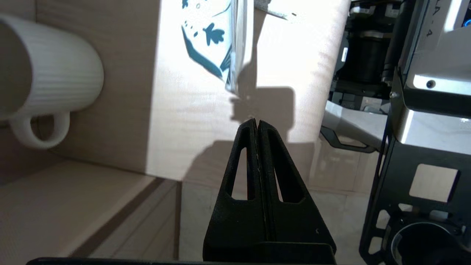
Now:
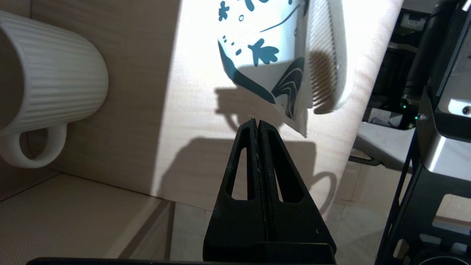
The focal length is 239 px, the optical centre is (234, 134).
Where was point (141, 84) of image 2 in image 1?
[132, 75]
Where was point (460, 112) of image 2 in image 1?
[425, 87]
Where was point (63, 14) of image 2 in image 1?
[63, 19]
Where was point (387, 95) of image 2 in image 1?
[376, 83]
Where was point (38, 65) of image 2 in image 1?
[43, 57]
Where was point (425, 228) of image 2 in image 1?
[403, 198]
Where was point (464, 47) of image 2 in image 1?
[423, 27]
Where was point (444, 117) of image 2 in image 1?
[411, 92]
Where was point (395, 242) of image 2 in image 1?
[377, 213]
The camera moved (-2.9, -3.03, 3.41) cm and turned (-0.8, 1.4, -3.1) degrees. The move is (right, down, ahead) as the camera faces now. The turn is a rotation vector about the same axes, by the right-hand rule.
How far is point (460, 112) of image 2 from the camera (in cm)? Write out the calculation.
Same point in image 1: (425, 87)
Lens distortion: too large to triangulate
Estimated depth ≈ 31.3 cm
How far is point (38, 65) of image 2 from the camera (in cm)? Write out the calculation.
Same point in image 1: (43, 57)
Lens distortion: small
Corrected for the turn = (43, 57) rotated by (0.8, -1.4, 3.1) degrees = (37, 41)
Parallax in y = 41 − 65 = -24 px
Pixels from centre = 41 − 134 = -93 px
Depth = (focal length × move down − pixels from centre × move ahead) / parallax = (239 × (-3.03) − (-93) × 3.41) / (-24) = (-724.17 − (-317.13)) / (-24) = -407.04 / (-24) = 17.0 cm
